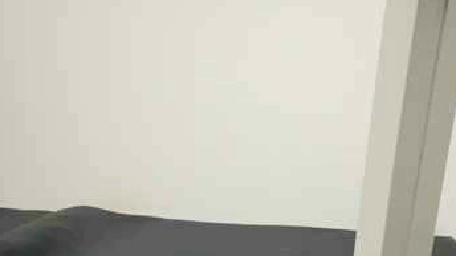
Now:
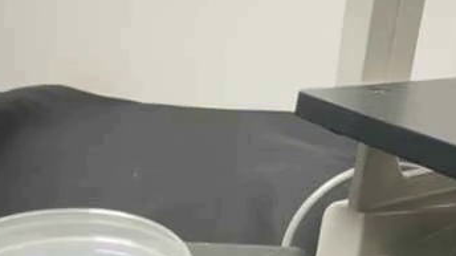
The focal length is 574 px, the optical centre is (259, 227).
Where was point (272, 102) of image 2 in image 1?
[294, 216]
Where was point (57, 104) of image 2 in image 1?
[83, 228]
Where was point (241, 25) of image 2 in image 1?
[262, 146]
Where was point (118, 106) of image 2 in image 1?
[142, 228]
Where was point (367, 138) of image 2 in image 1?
out of view
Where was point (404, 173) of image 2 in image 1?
out of view
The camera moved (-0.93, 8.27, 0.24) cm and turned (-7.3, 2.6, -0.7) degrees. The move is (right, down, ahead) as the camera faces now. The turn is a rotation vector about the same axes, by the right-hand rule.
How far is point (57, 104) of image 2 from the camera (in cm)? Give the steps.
In image 1: (83, 228)
Lens distortion: small
With the camera's turn undone = (83, 228) rotated by (7.3, -2.6, 0.7) degrees = (53, 152)
Disparity in y = 152 - 104 = 48 px
Pixels from centre = 152 - 227 = -75 px
Depth = (focal length * move down - pixels from centre * move ahead) / disparity = (574 * 8.27 - (-75) * 0.24) / 48 = (4746.98 - (-18)) / 48 = 4764.98 / 48 = 99.3 cm
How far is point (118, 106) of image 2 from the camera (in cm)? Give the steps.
In image 1: (142, 228)
Lens distortion: small
With the camera's turn undone = (142, 228) rotated by (7.3, -2.6, 0.7) degrees = (114, 152)
Disparity in y = 152 - 106 = 46 px
Pixels from centre = 152 - 227 = -75 px
Depth = (focal length * move down - pixels from centre * move ahead) / disparity = (574 * 8.27 - (-75) * 0.24) / 46 = (4746.98 - (-18)) / 46 = 4764.98 / 46 = 103.6 cm
